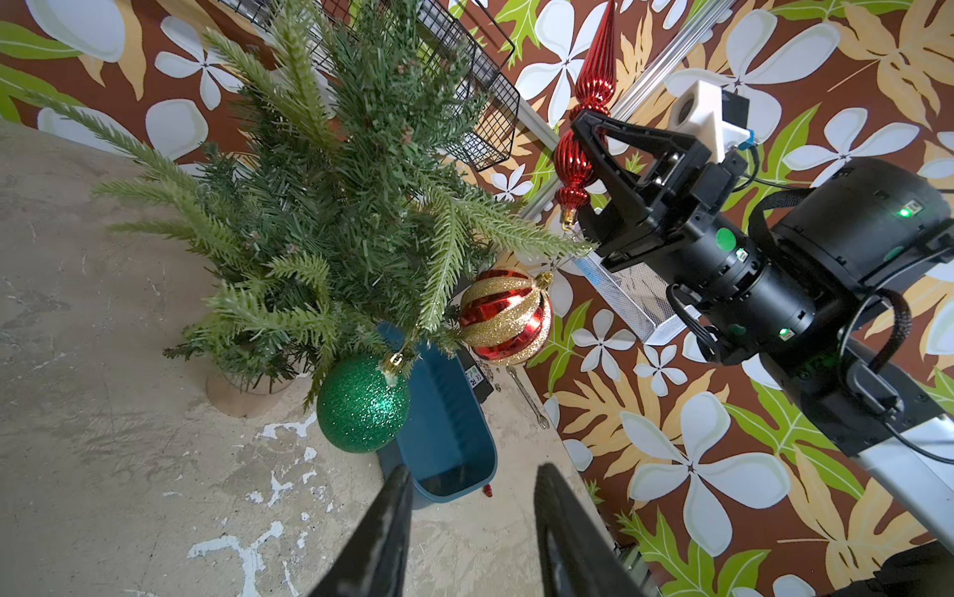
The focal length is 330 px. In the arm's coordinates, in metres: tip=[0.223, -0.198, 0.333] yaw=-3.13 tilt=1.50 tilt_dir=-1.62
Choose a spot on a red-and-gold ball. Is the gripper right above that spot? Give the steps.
Red-and-gold ball: pixel (505, 303)
Spot straight below the gripper: below the image
Error right in the image ≈ 0.044 m
Error up in the image ≈ 0.147 m
Image right, in the arm's axes = (cos(yaw), sin(yaw)) = (cos(-3.13), sin(-3.13)) = (-1.000, -0.012)
Image up, in the arm's axes = (-sin(yaw), cos(yaw)) = (0.012, -1.000)
Move = error right × image right + error up × image up = 0.044 × (-1.000, -0.012) + 0.147 × (0.012, -1.000) = (-0.042, -0.148) m
Target = tip + move = (0.223, -0.198) + (-0.042, -0.148) = (0.181, -0.346) m
Length of the move = √((-0.042)² + (-0.148)²) = 0.154 m
Lined up (within 0.02 m)? 0.154 ≥ 0.02, so no
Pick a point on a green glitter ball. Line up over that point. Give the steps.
Green glitter ball: pixel (359, 409)
Spot straight below the gripper: below the image
Error right in the image ≈ -0.011 m
Error up in the image ≈ 0.076 m
Image right, in the arm's axes = (cos(yaw), sin(yaw)) = (cos(-3.13), sin(-3.13)) = (-1.000, -0.012)
Image up, in the arm's axes = (-sin(yaw), cos(yaw)) = (0.012, -1.000)
Move = error right × image right + error up × image up = -0.011 × (-1.000, -0.012) + 0.076 × (0.012, -1.000) = (0.012, -0.076) m
Target = tip + move = (0.223, -0.198) + (0.012, -0.076) = (0.235, -0.274) m
Length of the move = √(0.012² + (-0.076)²) = 0.077 m
Lined up before moving (within 0.02 m)? 0.077 ≥ 0.02, so no
